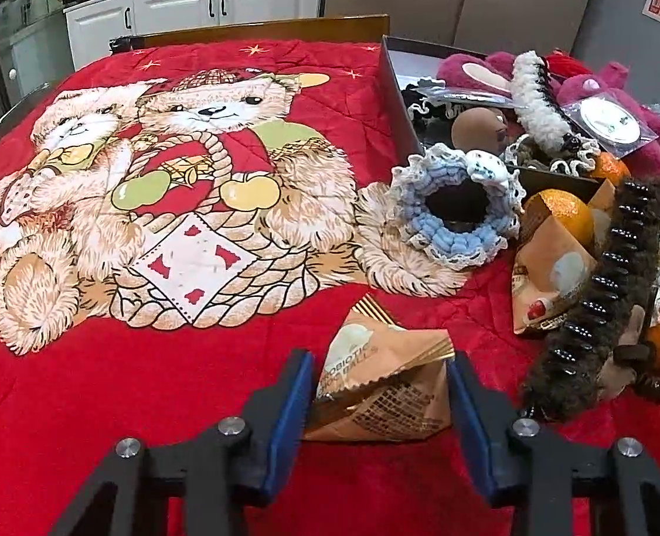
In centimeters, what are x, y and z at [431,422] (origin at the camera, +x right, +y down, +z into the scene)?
(3.1, 5.0, 10.5)

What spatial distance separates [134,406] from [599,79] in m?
0.389

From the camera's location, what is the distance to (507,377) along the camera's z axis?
4.95 inches

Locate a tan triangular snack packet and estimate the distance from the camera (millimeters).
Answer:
[385,384], 98 millimeters

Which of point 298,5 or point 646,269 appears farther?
point 298,5

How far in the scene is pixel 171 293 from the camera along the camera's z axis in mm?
143

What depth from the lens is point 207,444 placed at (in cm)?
7.3

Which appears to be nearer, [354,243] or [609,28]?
[354,243]

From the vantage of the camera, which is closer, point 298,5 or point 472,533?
point 472,533

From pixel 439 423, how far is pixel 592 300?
0.252 feet

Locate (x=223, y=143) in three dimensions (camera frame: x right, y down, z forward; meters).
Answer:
(-0.072, -0.080, 0.218)

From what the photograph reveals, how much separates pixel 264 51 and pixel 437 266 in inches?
12.79

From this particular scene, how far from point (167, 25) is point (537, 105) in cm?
170.2

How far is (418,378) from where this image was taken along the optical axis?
0.327 ft

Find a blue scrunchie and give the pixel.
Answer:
(455, 214)

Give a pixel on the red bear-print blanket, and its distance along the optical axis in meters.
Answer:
(92, 384), 0.115 meters

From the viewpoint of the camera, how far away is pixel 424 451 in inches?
4.25

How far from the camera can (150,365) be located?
123 millimetres

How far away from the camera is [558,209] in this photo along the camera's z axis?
142 mm

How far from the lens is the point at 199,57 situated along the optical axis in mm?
332
